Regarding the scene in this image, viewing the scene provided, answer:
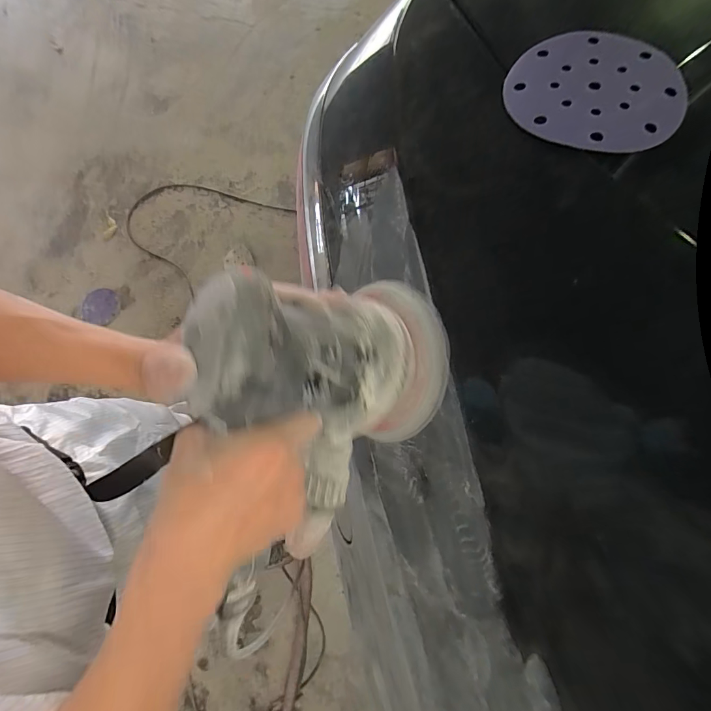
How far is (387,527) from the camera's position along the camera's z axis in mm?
361

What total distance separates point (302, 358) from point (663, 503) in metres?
0.50

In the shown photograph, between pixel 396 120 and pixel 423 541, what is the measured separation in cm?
39.1

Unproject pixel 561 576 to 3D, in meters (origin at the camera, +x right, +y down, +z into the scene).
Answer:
(0.262, 0.282, 0.488)

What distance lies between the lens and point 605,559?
0.47 metres

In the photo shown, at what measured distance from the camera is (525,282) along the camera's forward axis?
1.643 ft

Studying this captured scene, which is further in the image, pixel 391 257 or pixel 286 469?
pixel 391 257

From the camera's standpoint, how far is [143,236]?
1.48 meters

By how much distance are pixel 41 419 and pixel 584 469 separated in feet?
2.21

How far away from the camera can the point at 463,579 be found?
0.31 m

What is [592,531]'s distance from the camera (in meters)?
0.49

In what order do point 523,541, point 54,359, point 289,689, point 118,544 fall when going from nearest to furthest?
1. point 54,359
2. point 118,544
3. point 523,541
4. point 289,689

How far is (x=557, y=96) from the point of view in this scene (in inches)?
13.36

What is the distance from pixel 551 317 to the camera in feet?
1.70

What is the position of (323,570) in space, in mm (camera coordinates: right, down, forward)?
(-101, 688, 1225)

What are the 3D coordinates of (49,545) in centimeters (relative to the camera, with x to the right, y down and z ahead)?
(-22.4, 13.9, 27.9)

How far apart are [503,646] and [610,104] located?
0.45 m

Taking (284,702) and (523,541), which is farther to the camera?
(284,702)

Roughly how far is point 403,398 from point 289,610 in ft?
3.82

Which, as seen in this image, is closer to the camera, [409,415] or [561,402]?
[409,415]

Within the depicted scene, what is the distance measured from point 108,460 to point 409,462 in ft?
1.11

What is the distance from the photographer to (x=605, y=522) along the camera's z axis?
1.612 feet

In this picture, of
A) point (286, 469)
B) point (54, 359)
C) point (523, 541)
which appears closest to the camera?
point (286, 469)
